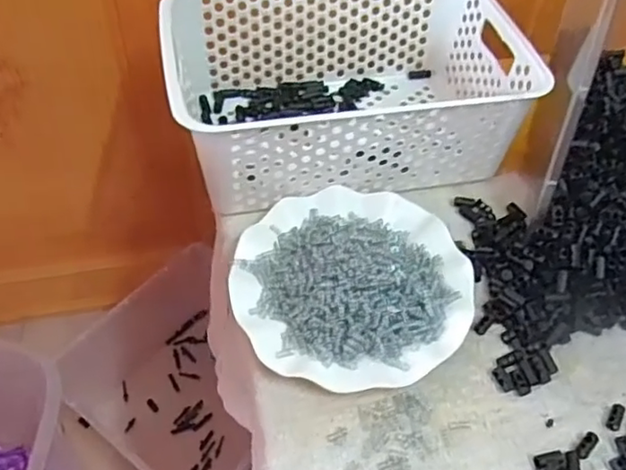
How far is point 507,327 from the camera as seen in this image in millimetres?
473

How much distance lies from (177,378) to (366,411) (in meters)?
0.603

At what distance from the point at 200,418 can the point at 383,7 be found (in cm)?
64.1

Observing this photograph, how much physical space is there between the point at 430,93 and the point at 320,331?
33.4cm

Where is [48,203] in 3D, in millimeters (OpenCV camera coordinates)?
(-358, -43, 843)

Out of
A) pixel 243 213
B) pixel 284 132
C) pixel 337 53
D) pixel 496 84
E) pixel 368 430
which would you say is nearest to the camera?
pixel 368 430

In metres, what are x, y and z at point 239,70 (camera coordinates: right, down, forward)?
(-0.075, -0.168, 0.630)

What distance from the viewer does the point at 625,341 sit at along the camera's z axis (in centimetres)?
47.3

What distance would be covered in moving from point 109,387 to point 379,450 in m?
0.635

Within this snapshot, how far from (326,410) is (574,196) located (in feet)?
0.849

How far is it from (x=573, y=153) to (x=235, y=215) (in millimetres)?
288

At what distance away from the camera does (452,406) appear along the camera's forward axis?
437 mm

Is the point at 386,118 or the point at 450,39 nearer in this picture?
the point at 386,118

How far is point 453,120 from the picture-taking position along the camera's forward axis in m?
0.501

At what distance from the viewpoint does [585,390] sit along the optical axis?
446mm

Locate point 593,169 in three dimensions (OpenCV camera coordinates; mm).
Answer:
(231, -54, 503)

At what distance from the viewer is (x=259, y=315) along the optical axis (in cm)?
46.0

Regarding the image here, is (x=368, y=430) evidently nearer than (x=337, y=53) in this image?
Yes

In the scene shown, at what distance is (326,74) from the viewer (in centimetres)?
65.4

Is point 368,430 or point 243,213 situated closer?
point 368,430

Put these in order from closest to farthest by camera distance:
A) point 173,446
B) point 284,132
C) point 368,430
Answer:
point 368,430, point 284,132, point 173,446

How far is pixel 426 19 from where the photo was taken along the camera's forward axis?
0.636 m

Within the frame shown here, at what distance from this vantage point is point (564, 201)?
1.603 ft
